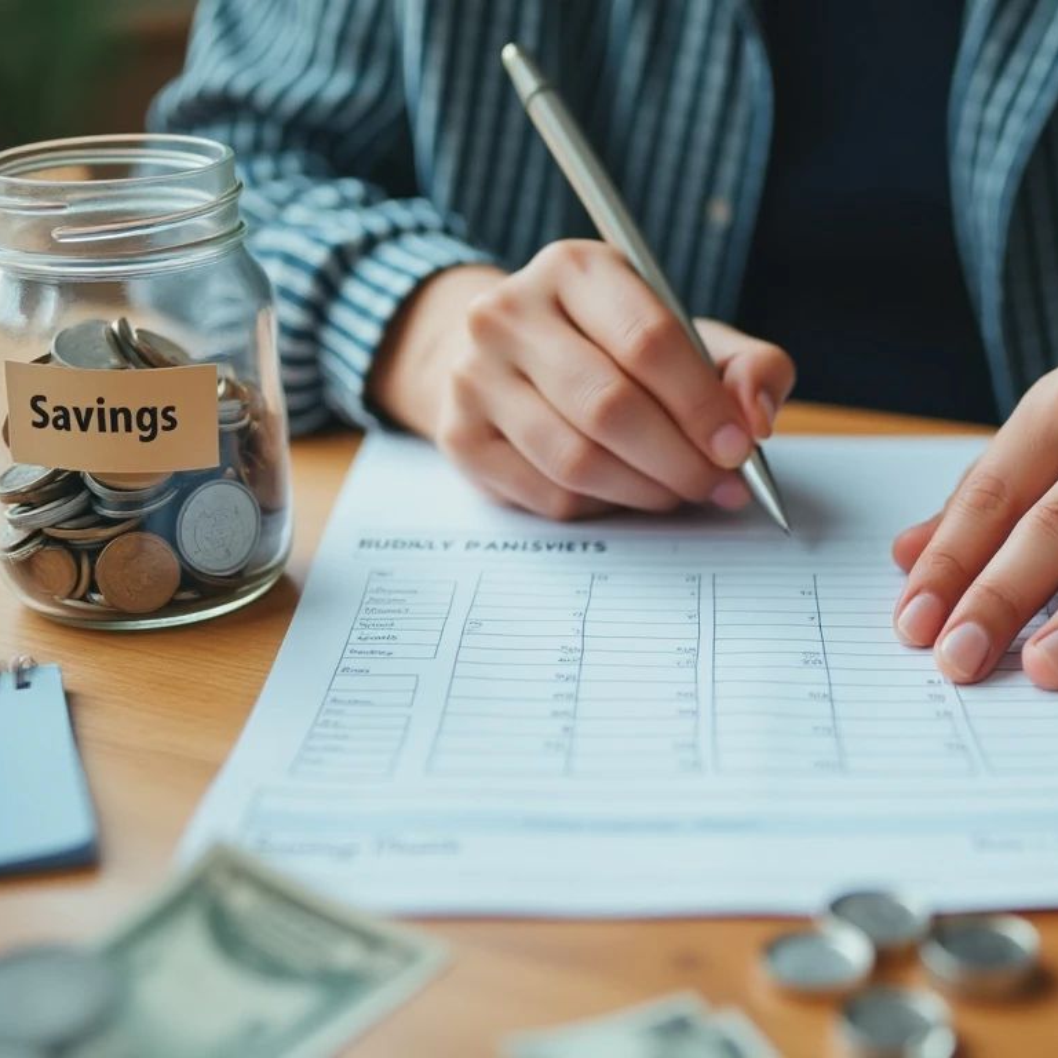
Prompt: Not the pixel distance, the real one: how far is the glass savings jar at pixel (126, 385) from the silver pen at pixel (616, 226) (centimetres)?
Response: 14.4

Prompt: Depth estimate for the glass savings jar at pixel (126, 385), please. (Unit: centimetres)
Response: 48.0

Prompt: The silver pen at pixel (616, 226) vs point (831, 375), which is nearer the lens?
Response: silver pen at pixel (616, 226)

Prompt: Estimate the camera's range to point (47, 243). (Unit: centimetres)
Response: 49.6

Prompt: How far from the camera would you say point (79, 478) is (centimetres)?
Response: 49.1

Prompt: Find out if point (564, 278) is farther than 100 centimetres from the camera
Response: no

